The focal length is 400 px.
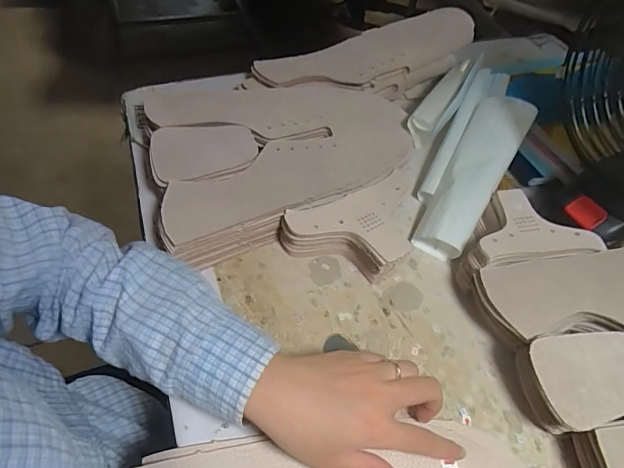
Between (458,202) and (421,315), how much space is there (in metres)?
0.119

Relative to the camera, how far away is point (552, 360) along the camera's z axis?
31.0 cm

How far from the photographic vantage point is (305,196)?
0.382 m

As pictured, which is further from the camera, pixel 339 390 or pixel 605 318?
pixel 605 318

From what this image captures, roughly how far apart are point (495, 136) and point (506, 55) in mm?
326

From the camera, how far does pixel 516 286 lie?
1.138 feet

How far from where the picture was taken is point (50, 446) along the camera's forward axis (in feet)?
0.679

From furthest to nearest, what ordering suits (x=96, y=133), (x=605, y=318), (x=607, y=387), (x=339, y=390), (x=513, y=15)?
(x=96, y=133) > (x=513, y=15) > (x=605, y=318) > (x=607, y=387) > (x=339, y=390)

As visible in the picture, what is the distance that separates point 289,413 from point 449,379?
0.161 metres

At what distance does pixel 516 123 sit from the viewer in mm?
449

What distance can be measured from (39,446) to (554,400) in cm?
32.6

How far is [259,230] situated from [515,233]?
239mm

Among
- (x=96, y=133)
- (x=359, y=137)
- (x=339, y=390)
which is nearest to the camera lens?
(x=339, y=390)

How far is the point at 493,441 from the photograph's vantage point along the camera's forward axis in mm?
322

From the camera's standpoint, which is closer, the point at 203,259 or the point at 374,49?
the point at 203,259

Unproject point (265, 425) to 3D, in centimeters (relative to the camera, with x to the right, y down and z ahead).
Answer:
(-3.0, 12.2, 25.4)

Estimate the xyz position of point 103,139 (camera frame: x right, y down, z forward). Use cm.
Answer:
(-97.3, -43.9, 182.3)

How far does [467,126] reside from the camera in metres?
0.478

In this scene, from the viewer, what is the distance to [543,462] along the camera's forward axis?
12.56 inches

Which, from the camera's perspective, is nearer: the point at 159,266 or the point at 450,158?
the point at 159,266

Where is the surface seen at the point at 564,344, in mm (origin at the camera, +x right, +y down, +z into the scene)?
(191, 84, 317)

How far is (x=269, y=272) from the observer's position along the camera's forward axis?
387 mm

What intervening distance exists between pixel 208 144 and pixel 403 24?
1.046 feet
